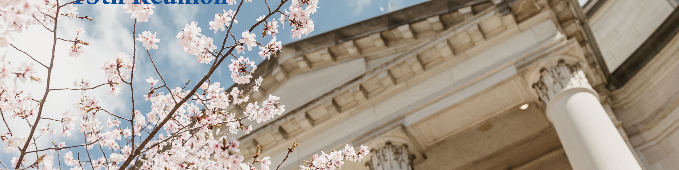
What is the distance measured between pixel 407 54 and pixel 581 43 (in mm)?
5362

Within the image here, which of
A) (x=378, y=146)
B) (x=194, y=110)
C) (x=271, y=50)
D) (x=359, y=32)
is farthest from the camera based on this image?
(x=359, y=32)

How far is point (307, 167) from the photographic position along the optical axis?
802 centimetres

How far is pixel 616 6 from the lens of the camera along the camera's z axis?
22.4 meters

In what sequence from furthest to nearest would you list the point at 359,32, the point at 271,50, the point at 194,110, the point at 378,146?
the point at 359,32, the point at 378,146, the point at 194,110, the point at 271,50

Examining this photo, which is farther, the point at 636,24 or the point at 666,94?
the point at 636,24

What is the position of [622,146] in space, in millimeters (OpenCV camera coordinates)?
(5649, 1226, 10031)

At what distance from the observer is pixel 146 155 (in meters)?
11.8

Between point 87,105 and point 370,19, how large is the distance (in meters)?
11.0

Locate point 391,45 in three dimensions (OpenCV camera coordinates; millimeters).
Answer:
(1809, -1378, 17594)

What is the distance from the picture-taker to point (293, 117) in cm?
1606

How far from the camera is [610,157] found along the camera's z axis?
977 centimetres

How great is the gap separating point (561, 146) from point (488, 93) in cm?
462

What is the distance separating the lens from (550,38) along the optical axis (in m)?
13.4

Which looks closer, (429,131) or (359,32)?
(429,131)

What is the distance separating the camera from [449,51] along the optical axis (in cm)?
1466

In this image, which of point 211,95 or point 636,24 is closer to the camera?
point 211,95

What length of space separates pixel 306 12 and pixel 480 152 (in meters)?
11.3

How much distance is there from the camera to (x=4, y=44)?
4363mm

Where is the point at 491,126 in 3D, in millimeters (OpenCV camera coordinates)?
(4953, 1339, 16391)

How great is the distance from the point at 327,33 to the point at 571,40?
27.7ft

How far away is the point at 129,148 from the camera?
11477 mm

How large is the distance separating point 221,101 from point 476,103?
25.8ft
